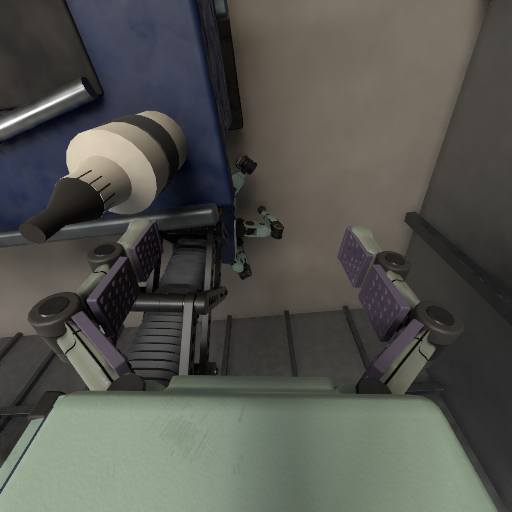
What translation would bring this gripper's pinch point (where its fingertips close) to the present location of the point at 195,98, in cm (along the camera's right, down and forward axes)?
(-8.3, -21.3, 19.5)

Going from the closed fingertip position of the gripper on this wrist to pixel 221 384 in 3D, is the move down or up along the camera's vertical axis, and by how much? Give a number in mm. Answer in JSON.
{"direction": "down", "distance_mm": 39}

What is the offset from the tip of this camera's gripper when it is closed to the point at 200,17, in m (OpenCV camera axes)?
(-0.067, -0.289, 0.157)

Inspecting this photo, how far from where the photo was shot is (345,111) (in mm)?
1059

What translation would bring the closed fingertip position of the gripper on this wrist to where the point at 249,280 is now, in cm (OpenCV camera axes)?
(-4.4, 18.5, 154.4)

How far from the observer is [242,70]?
0.969m

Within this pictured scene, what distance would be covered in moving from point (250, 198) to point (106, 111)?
3.239 ft

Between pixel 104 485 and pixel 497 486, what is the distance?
1.743 meters

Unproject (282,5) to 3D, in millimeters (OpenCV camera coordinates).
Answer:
(96, -909, 857)

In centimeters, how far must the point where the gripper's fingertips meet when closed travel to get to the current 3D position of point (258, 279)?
154.9

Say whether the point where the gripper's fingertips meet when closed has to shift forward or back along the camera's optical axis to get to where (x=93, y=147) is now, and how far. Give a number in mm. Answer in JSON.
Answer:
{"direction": "forward", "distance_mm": 85}

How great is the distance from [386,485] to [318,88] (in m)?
1.251

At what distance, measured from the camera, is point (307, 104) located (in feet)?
3.418

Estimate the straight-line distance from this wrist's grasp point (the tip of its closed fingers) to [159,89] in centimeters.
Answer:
31.9

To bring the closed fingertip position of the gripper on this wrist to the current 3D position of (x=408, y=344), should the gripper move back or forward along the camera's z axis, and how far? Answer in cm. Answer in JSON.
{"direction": "back", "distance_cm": 6.5}

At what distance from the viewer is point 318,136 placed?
1.120 meters

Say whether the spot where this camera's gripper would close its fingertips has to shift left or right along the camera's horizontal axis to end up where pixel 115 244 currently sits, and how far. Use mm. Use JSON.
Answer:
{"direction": "left", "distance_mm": 62}

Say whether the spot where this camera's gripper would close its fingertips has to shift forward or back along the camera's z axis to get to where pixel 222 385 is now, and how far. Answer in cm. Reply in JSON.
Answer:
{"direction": "back", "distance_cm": 8.7}

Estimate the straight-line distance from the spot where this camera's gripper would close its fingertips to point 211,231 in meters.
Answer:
0.676

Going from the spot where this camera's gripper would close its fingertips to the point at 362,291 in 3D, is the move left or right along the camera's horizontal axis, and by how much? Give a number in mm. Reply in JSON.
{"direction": "right", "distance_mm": 54}
